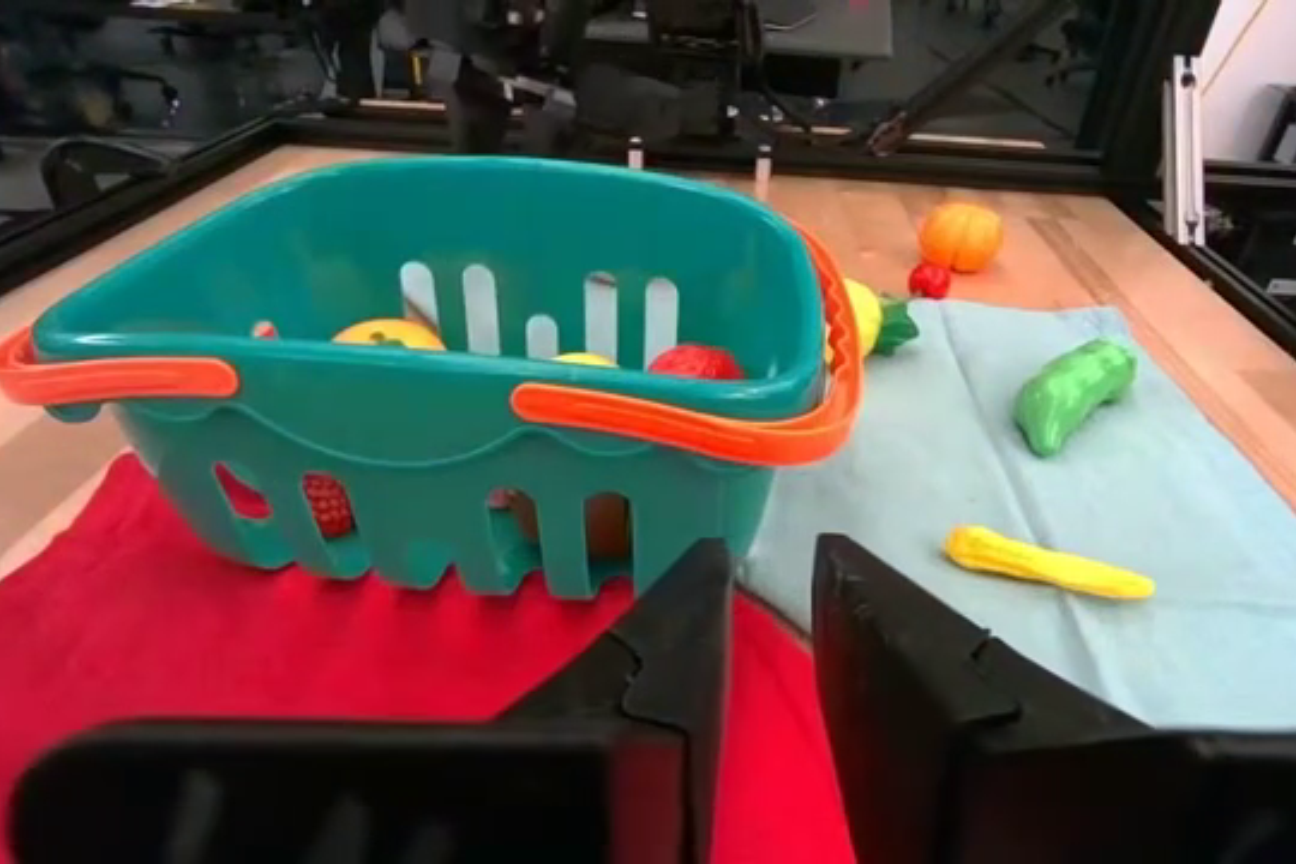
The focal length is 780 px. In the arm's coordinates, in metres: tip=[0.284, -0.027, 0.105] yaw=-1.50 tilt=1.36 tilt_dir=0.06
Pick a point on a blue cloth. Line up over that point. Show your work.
Blue cloth: at (1263, 646)
Going straight down, the gripper lands: below the picture
Gap right in the picture ≈ 0.182 m
Gap up in the picture ≈ 0.097 m
Picture right, in the arm's axes = (cos(yaw), sin(yaw)) = (cos(-1.50), sin(-1.50)) = (0.071, -0.997)
Picture up, in the arm's axes = (-sin(yaw), cos(yaw)) = (0.997, 0.071)
Move = gap right * picture right + gap up * picture up = 0.182 * (0.071, -0.997) + 0.097 * (0.997, 0.071) = (0.110, -0.175) m
Target = tip + move = (0.284, -0.027) + (0.110, -0.175) = (0.394, -0.202) m
Distance to move = sqrt(0.110^2 + (-0.175)^2) = 0.207 m
Already lined up (within 0.02 m)? 0.207 >= 0.02, so no
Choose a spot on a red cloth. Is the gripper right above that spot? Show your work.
Red cloth: at (133, 627)
Going straight down, the gripper lands: below the picture
Gap right in the picture ≈ -0.181 m
Gap up in the picture ≈ 0.087 m
Picture right, in the arm's axes = (cos(yaw), sin(yaw)) = (cos(-1.50), sin(-1.50)) = (0.071, -0.997)
Picture up, in the arm's axes = (-sin(yaw), cos(yaw)) = (0.997, 0.071)
Move = gap right * picture right + gap up * picture up = -0.181 * (0.071, -0.997) + 0.087 * (0.997, 0.071) = (0.074, 0.187) m
Target = tip + move = (0.284, -0.027) + (0.074, 0.187) = (0.358, 0.160) m
Distance to move = sqrt(0.074^2 + 0.187^2) = 0.201 m
Lined up (within 0.02 m)? 0.201 >= 0.02, so no
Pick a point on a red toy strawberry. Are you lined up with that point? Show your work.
Red toy strawberry: at (325, 493)
Going straight down, the gripper lands: below the picture
Gap right in the picture ≈ -0.116 m
Gap up in the picture ≈ 0.098 m
Picture right, in the arm's axes = (cos(yaw), sin(yaw)) = (cos(-1.50), sin(-1.50)) = (0.071, -0.997)
Picture up, in the arm's axes = (-sin(yaw), cos(yaw)) = (0.997, 0.071)
Move = gap right * picture right + gap up * picture up = -0.116 * (0.071, -0.997) + 0.098 * (0.997, 0.071) = (0.089, 0.123) m
Target = tip + move = (0.284, -0.027) + (0.089, 0.123) = (0.373, 0.096) m
Distance to move = sqrt(0.089^2 + 0.123^2) = 0.152 m
Lined up (within 0.02 m)? 0.152 >= 0.02, so no
